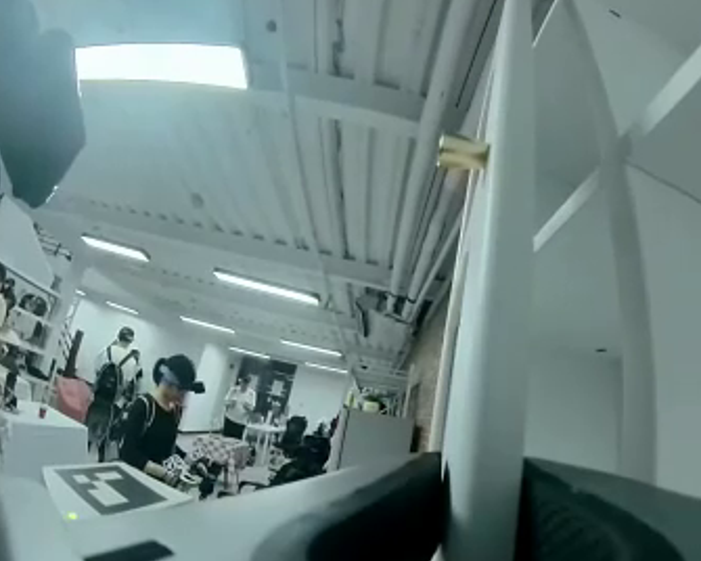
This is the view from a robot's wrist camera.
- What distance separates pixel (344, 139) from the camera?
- ~1862 mm
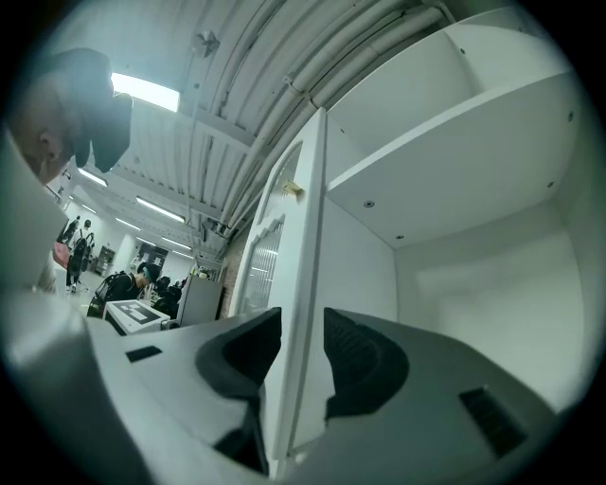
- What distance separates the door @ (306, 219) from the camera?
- ~150 mm
